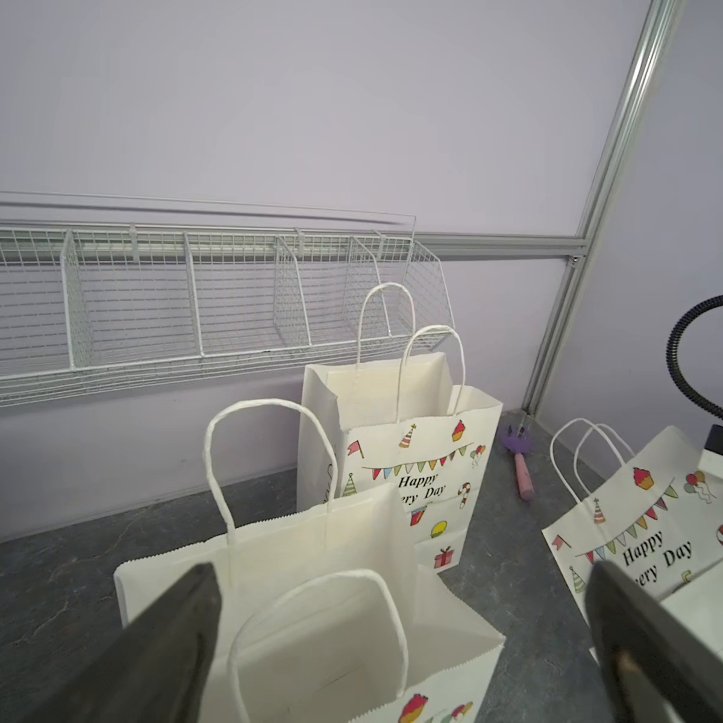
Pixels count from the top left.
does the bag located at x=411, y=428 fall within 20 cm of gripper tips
no
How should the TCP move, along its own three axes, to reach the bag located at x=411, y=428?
right 1.9 cm, down 18.0 cm, forward 30.4 cm
